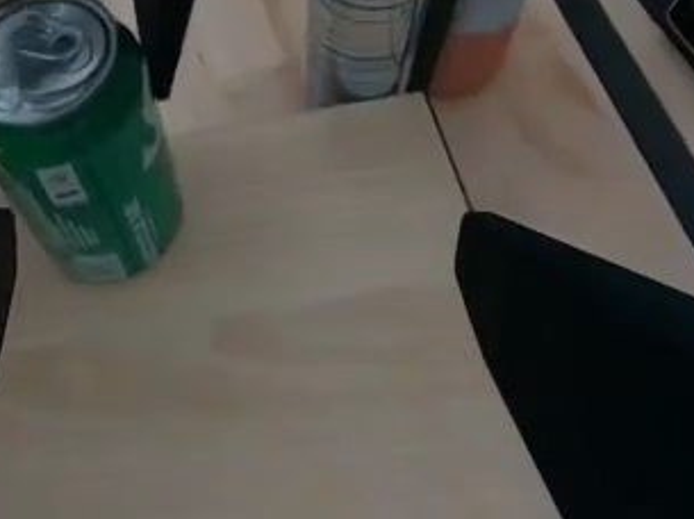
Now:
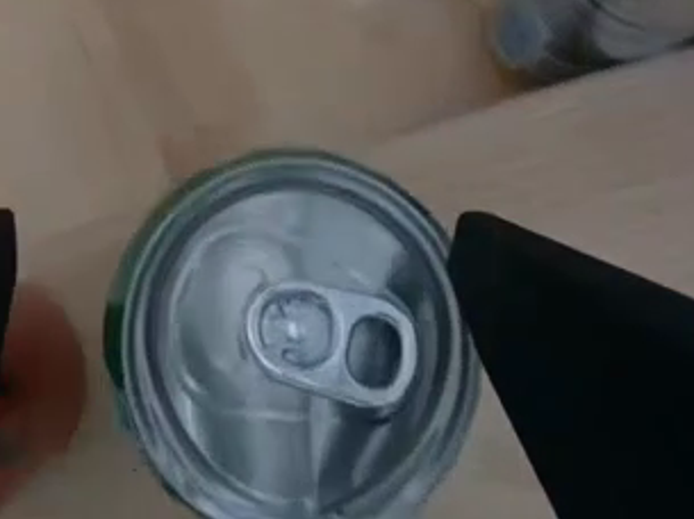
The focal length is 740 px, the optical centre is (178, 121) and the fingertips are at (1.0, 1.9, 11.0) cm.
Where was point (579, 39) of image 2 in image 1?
[335, 83]
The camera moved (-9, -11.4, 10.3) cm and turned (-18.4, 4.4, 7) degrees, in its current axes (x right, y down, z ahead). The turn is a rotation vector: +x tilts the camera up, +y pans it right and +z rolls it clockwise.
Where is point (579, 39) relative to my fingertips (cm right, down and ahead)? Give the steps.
Same point in image 1: (335, 83)
Lens distortion: small
With the camera's turn undone = (335, 83) rotated by (18.4, -4.4, -7) degrees = (264, -183)
Parallax in x = 264 - 579 = -315 px
Pixels from centre = 264 - 178 = 86 px
Depth = (focal length × move right - pixels from centre × move ahead) / parallax = (740 × (-9) - 86 × 10.3) / (-315) = (-6660 - 885.8) / (-315) = -7545.8 / (-315) = 24.0 cm
Right of the camera = (x - centre x) × depth / focal length = (579 - 178) × 24.0 / 740 = 13.0 cm
Down from the camera = (y - centre y) × depth / focal length = (39 - 121) × 24.0 / 740 = -2.7 cm
From the fingertips = (right, down, depth) - fingertips = (13.0, -2.7, 24.0) - (1.0, 1.9, 11.0) = (12.0, -4.6, 13.0) cm
Would the fingertips close on that exact spot? no
